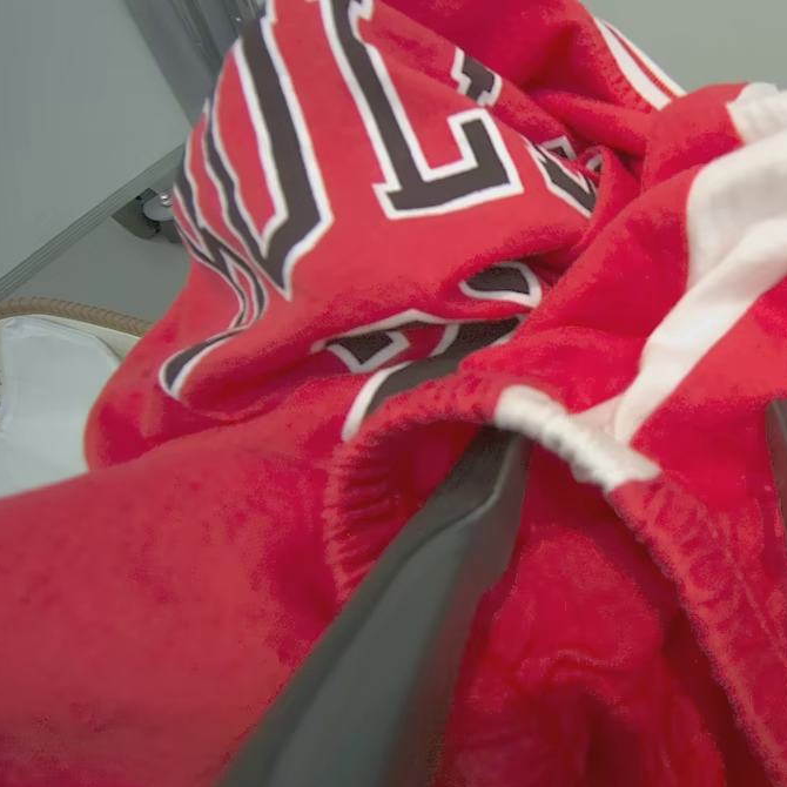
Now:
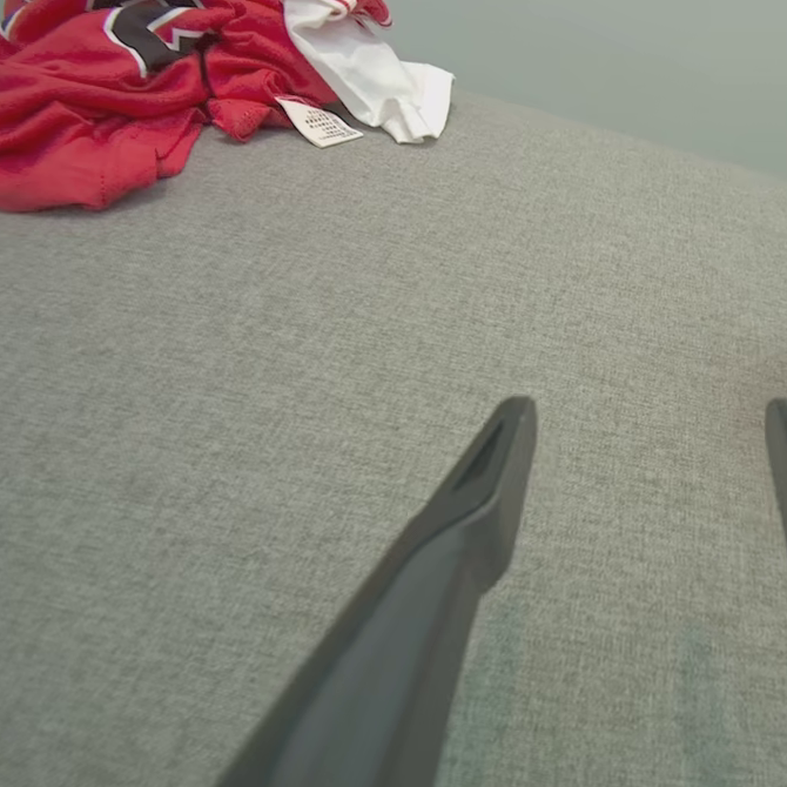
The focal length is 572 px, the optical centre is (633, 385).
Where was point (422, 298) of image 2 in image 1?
out of view
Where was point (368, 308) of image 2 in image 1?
out of view
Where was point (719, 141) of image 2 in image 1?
out of view
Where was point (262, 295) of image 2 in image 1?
out of view
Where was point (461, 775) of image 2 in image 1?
out of view
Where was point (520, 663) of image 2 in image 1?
out of view
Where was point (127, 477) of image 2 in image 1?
out of view
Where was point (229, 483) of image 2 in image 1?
out of view
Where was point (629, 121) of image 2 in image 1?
out of view
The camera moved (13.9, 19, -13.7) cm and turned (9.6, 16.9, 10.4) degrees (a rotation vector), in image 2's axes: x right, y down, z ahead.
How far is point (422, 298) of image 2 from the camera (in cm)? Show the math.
Same point in image 1: out of view, so can't triangulate
Depth by eye ≈ 20.6 cm
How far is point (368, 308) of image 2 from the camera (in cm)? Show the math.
Same point in image 1: out of view, so can't triangulate
Depth by eye ≈ 19.7 cm
